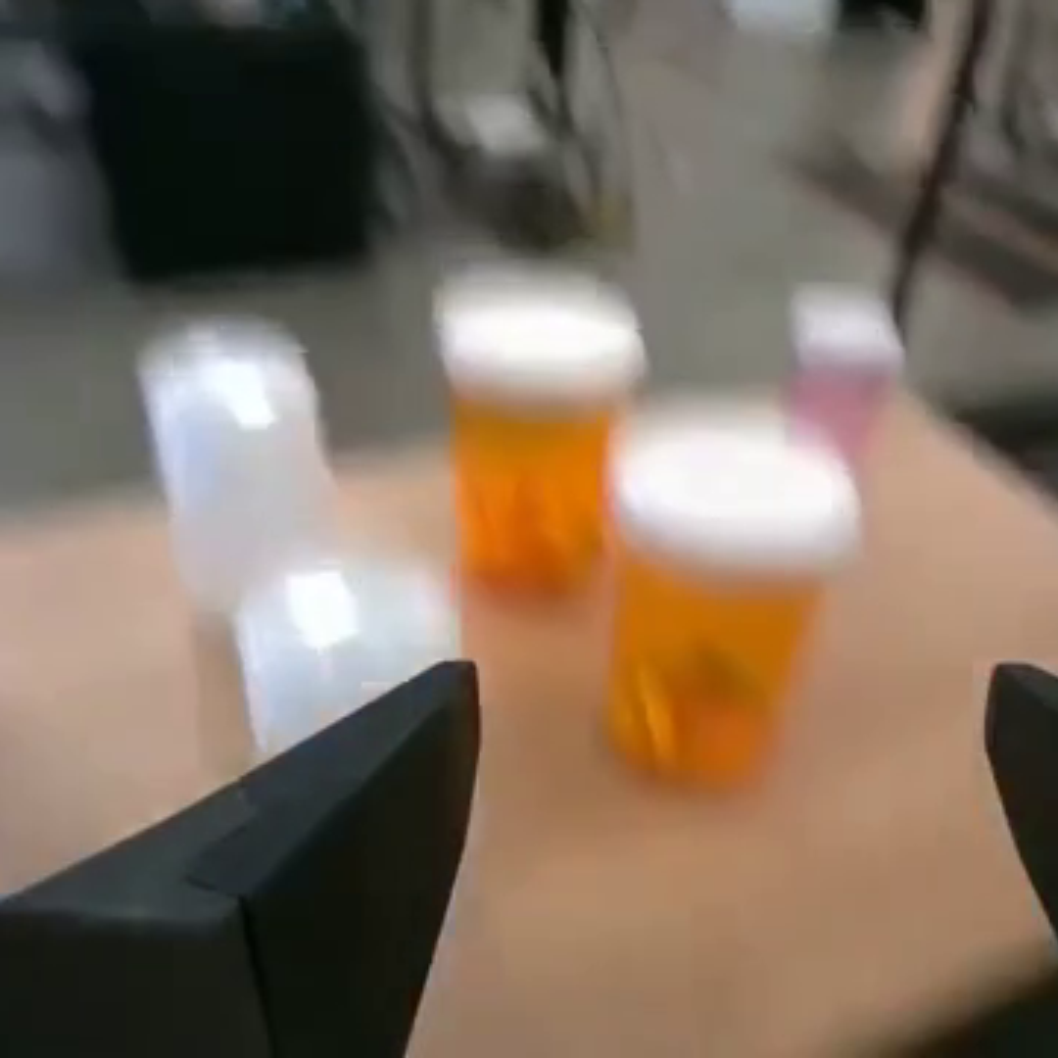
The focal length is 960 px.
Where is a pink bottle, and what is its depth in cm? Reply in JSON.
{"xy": [850, 351], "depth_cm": 24.1}
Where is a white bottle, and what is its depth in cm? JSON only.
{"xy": [227, 392], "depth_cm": 19.0}
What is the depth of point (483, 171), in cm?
307.7
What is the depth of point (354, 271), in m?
2.448
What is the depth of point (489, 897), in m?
0.181
